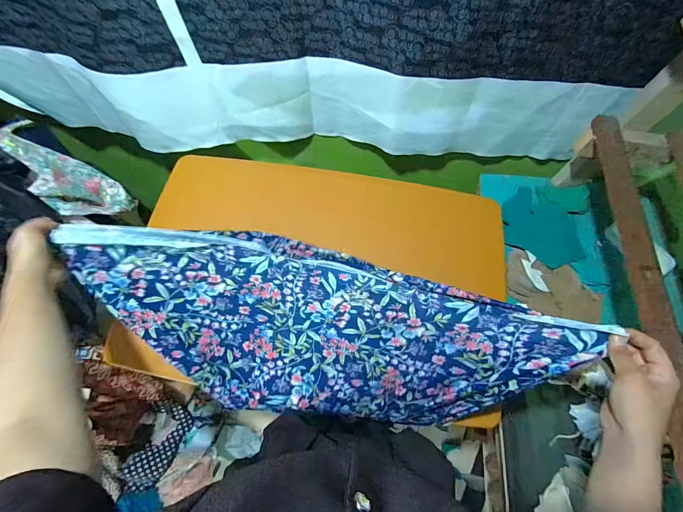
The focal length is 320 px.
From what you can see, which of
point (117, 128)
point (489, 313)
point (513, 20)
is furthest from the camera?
point (117, 128)

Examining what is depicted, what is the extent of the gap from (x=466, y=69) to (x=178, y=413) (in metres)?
1.286

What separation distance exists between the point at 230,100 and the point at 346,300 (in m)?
0.557

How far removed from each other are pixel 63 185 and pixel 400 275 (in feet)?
2.534

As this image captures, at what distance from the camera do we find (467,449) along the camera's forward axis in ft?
3.832

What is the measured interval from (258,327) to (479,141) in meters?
0.695

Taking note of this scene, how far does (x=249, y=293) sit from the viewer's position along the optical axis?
1.837 feet

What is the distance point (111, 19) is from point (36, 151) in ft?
1.254

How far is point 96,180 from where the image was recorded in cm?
83.2

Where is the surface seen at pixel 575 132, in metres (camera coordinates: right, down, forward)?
(0.556, -0.293, 0.766)

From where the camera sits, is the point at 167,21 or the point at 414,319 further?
the point at 167,21

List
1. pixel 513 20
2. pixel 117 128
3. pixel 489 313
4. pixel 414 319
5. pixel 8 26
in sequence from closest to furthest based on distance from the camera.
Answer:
pixel 489 313, pixel 414 319, pixel 513 20, pixel 8 26, pixel 117 128

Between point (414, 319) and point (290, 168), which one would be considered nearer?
point (414, 319)

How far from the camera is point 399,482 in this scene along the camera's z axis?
269mm

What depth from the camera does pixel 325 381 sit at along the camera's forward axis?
1.850 ft

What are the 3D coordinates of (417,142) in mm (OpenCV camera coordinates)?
(195, -293, 833)

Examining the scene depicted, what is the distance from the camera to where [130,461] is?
3.324ft

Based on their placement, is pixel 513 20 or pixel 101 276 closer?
pixel 101 276

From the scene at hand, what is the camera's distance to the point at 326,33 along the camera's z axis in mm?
621

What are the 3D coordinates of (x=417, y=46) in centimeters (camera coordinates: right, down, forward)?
(14.0, -38.7, 59.6)

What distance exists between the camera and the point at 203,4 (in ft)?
1.814

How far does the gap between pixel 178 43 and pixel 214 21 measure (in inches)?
3.63

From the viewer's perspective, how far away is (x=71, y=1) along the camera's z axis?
531 mm
